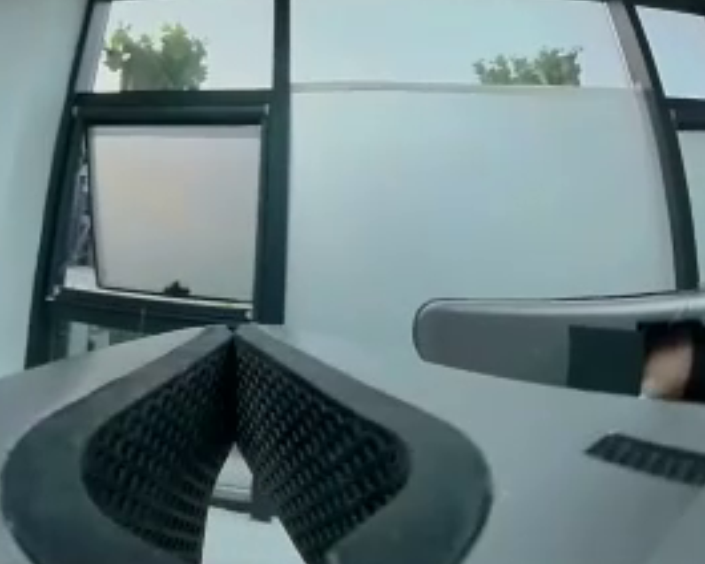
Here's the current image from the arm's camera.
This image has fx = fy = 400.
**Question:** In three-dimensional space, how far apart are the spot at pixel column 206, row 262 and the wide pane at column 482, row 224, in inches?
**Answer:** ~44.1 in

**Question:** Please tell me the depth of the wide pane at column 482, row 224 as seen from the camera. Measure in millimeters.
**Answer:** Maybe 1538 mm.

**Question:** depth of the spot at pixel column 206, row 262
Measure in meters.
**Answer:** It's about 1.700 m away.

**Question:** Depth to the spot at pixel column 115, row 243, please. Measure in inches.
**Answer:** About 63.8 in from the camera.

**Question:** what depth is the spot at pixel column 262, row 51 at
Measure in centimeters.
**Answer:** Close to 145.0 cm.

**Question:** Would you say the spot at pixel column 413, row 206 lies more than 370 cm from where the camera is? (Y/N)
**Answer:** N

